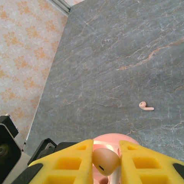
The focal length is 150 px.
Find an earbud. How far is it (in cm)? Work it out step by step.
Location: (105, 160)
Edges: (96, 168), (113, 151)
Size in the image = √((113 − 96)² + (168 − 151)²) = 24 px
Actual size ≈ 1.4 cm
Distance from the camera = focal length × actual size / size in the image = 150 × 1.4 / 24 = 8.8 cm
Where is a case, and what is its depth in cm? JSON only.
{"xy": [111, 138], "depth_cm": 11.7}
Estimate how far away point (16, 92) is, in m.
0.63
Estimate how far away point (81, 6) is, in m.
0.64
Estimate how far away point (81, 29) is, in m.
0.58
